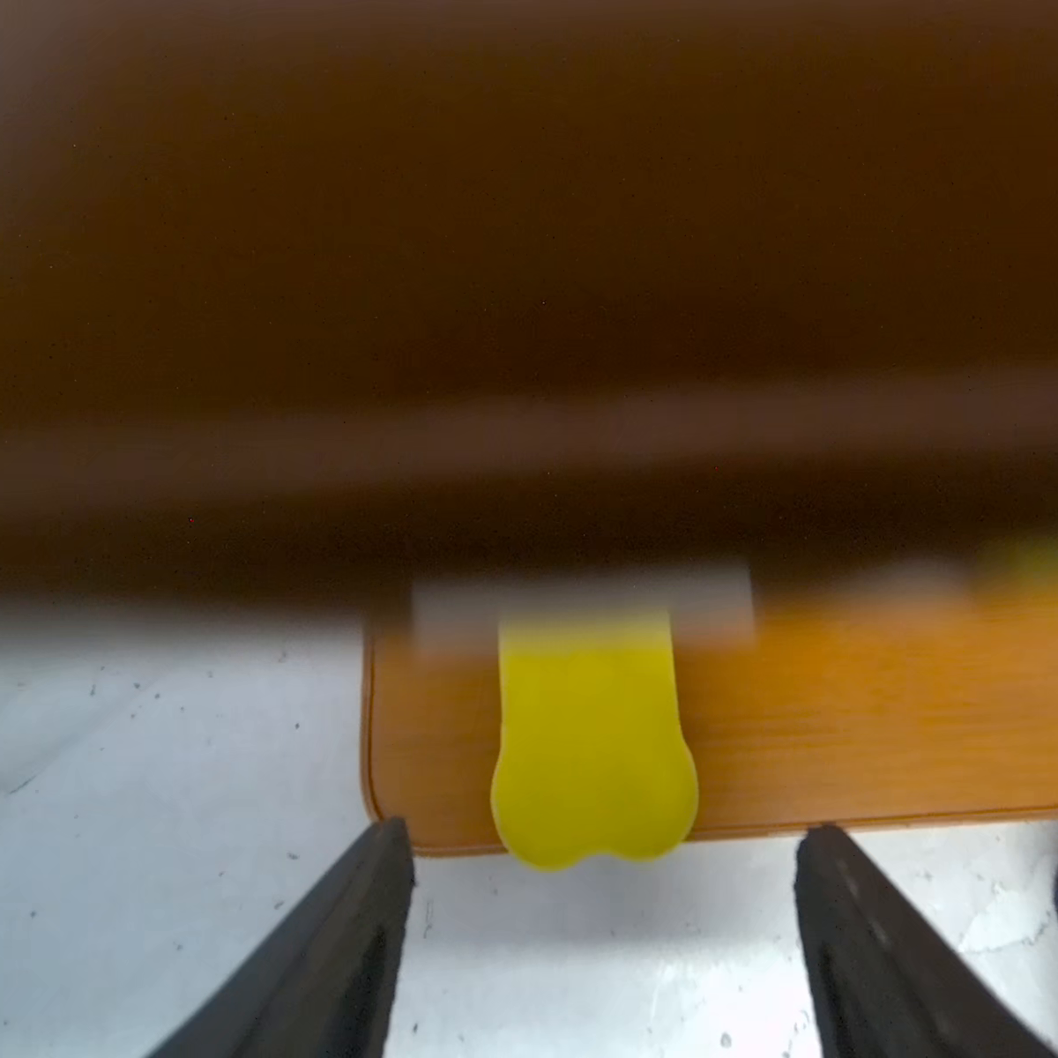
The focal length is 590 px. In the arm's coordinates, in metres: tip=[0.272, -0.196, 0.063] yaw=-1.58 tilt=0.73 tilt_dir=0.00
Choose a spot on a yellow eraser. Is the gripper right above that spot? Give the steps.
Yellow eraser: at (592, 787)
Going straight down, the gripper lands at: (613, 831)
Error right in the image ~ -0.004 m
Error up in the image ~ 0.007 m
Image right, in the arm's axes = (cos(yaw), sin(yaw)) = (cos(-1.58), sin(-1.58)) = (-0.009, -1.000)
Image up, in the arm's axes = (-sin(yaw), cos(yaw)) = (1.000, -0.009)
Move = error right * image right + error up * image up = -0.004 * (-0.009, -1.000) + 0.007 * (1.000, -0.009) = (0.007, 0.004) m
New position = tip + move = (0.272, -0.196) + (0.007, 0.004) = (0.279, -0.192) m
Length of the move = sqrt(0.007**2 + 0.004**2) = 0.008 m
Lined up (within 0.02 m)? 0.008 < 0.02, so yes
